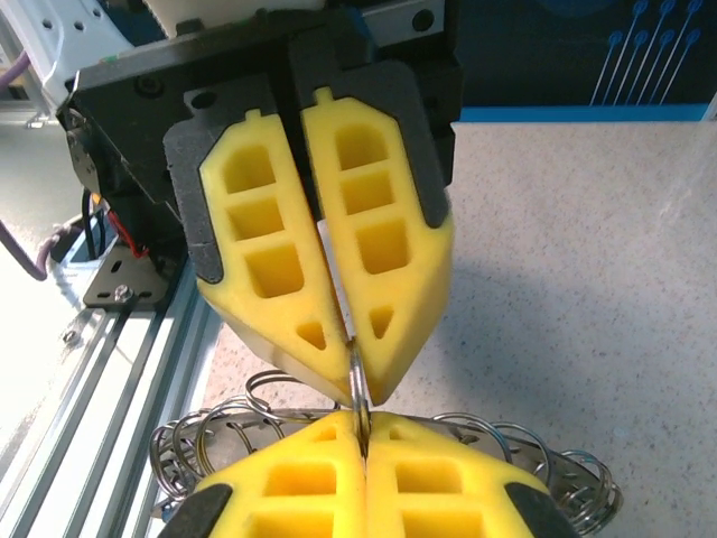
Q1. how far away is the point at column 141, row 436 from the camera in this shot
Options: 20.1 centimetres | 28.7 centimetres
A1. 28.7 centimetres

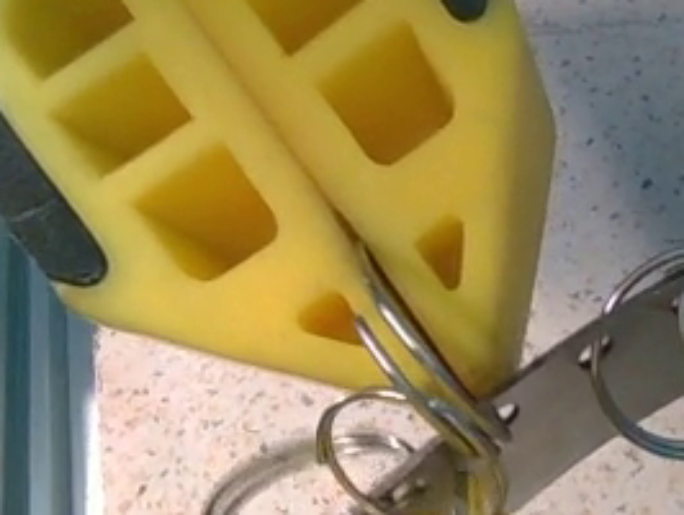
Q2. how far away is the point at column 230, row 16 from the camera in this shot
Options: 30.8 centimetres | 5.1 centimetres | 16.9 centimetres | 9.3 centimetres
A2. 9.3 centimetres

